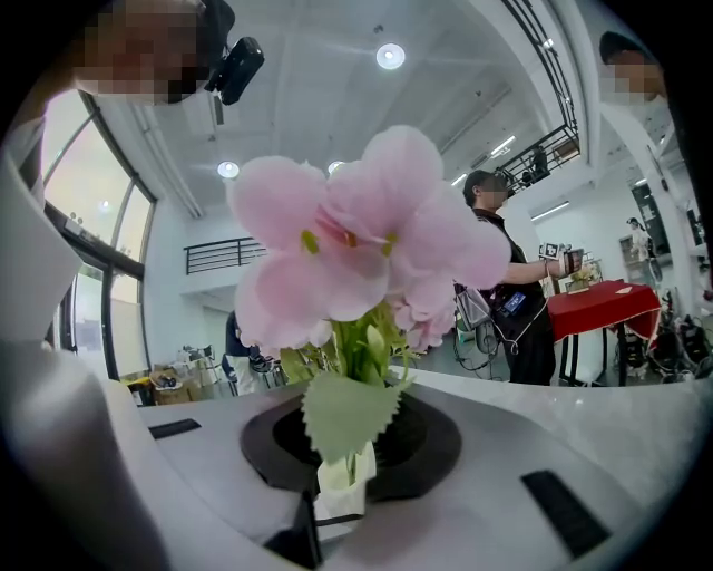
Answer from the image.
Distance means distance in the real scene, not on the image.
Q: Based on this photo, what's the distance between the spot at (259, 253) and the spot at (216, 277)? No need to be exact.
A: Approximately 122 cm
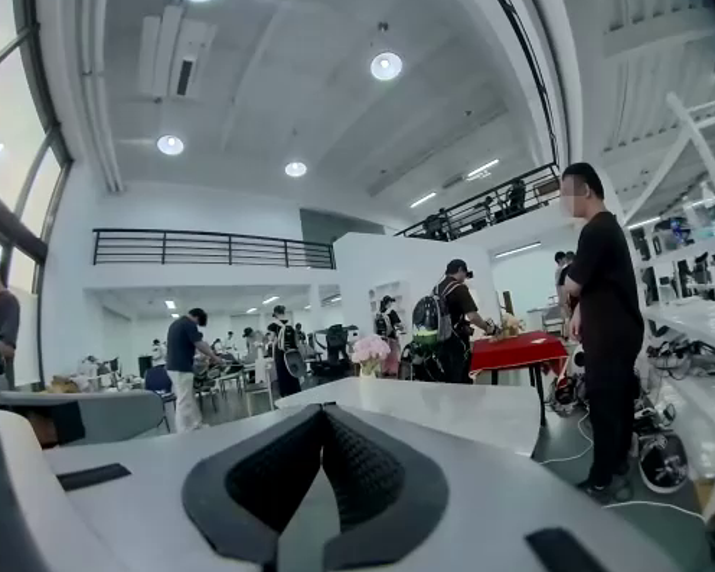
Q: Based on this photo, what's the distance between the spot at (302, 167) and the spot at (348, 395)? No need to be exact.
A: Approximately 504 cm
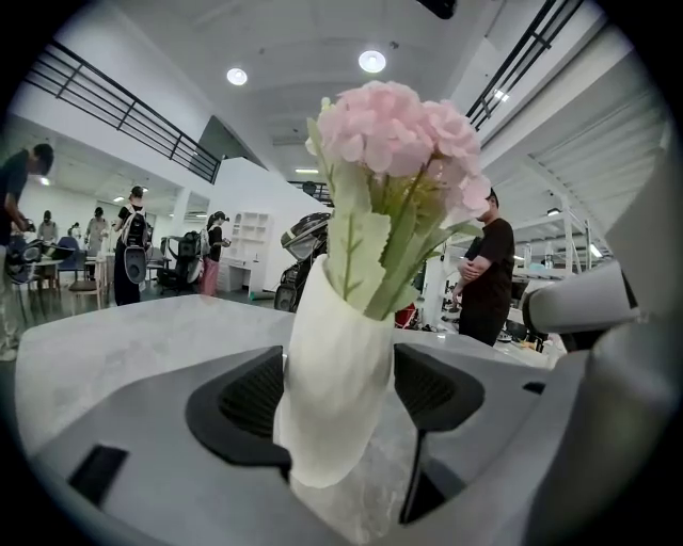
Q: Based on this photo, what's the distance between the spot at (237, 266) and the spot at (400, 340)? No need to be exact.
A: Approximately 348 cm
